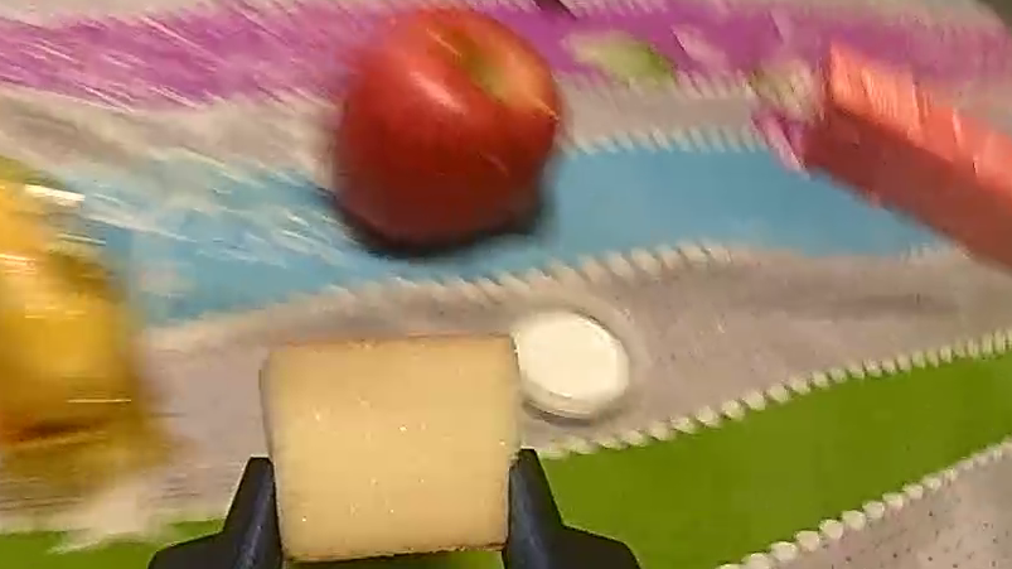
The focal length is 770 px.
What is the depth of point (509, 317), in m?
0.227
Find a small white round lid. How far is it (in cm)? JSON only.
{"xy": [572, 365], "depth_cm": 21.8}
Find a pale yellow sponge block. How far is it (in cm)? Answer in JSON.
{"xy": [391, 447], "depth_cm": 10.8}
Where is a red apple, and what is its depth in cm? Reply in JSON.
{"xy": [446, 125], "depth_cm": 22.6}
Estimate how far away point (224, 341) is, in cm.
21.1
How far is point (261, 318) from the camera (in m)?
0.217
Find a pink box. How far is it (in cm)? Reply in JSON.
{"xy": [937, 173], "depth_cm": 26.9}
